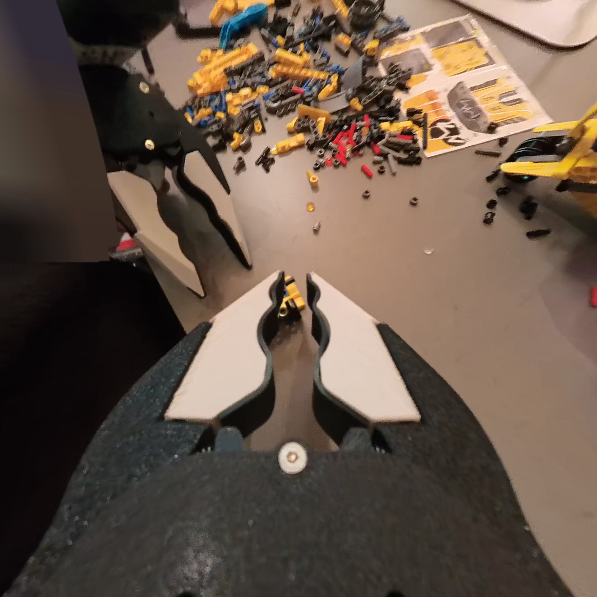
What is the distance between the camera and the surface at (230, 35)? No need to be exact. Answer: About 33 cm
Give the depth of the surface at (95, 438) relative to the camera. No need to be exact. Answer: About 6 cm
I need to know: is the printed sheet at (462, 87) nearer the camera than the assembly at (292, 297) is? Answer: No
What distance separates the partly built yellow model at (565, 155) from the camera? No need to be exact. Answer: About 20 cm
How far does the camera sit from the surface at (539, 122)? No need to be exact. Answer: About 25 cm
